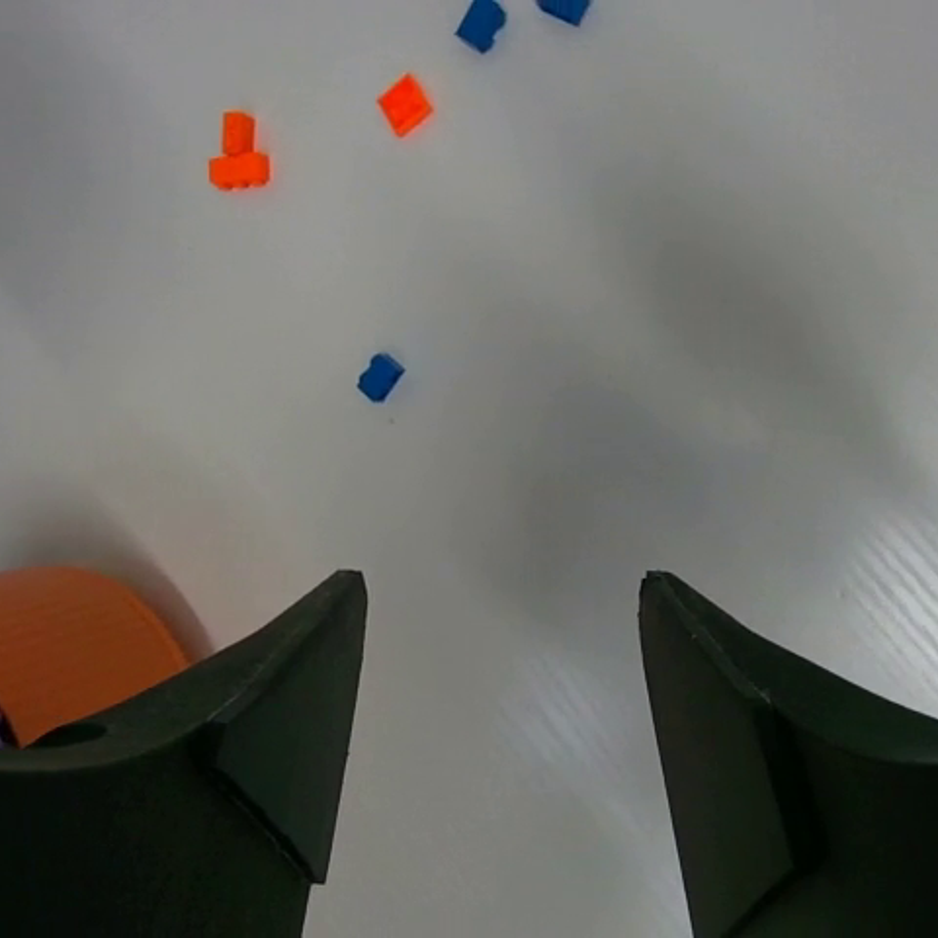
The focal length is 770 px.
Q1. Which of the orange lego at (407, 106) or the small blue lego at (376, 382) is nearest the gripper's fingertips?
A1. small blue lego

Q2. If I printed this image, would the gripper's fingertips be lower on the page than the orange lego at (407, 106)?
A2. yes

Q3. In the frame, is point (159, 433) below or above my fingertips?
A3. above

